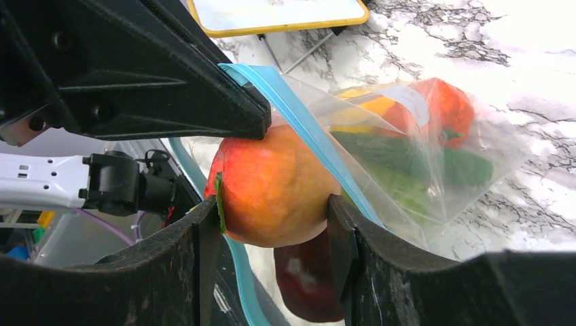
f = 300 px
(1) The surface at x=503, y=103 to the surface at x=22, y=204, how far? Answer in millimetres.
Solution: around 568 mm
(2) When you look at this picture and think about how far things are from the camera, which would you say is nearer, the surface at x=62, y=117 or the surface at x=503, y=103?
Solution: the surface at x=62, y=117
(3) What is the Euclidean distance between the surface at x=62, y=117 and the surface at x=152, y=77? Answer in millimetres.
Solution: around 43 mm
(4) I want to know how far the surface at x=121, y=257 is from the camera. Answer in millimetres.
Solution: around 74 mm
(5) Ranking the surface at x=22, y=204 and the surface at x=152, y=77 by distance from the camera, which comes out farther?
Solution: the surface at x=22, y=204
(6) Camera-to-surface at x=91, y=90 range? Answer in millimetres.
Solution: around 112 mm
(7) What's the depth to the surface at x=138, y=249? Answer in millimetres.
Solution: around 81 mm
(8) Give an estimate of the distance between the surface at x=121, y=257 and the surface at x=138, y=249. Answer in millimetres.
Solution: around 7 mm
